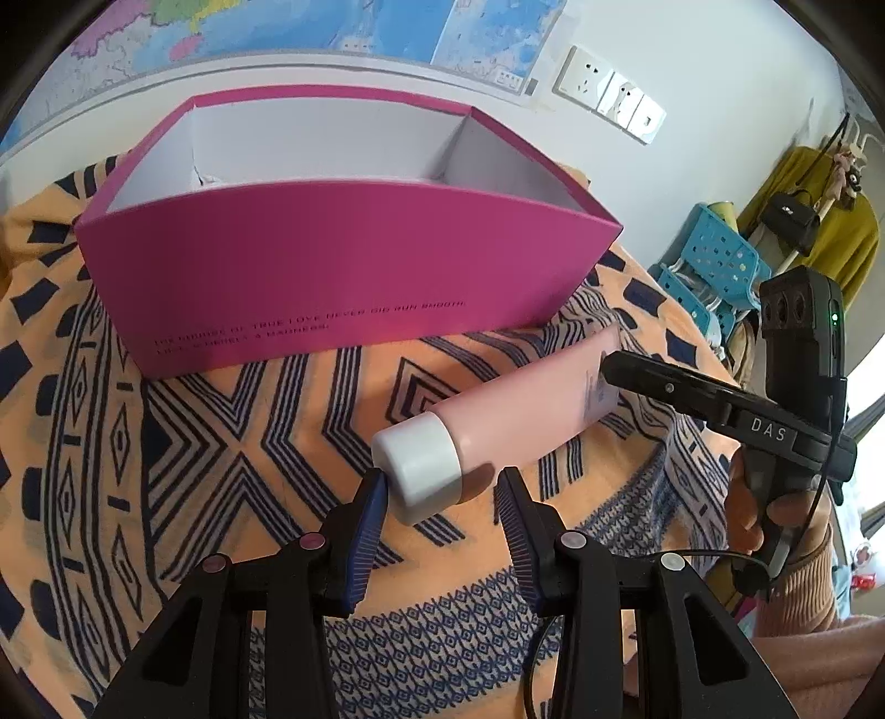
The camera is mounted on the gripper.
Along the viewing direction, how far away is the pink box? Give it in metres. Just the number.
0.105
Tell me the width of the white cap in the real world. Give it in metres. Just the number.
0.025
Distance of the patterned cloth from the lens? Give it in metres. Just the number.
0.140
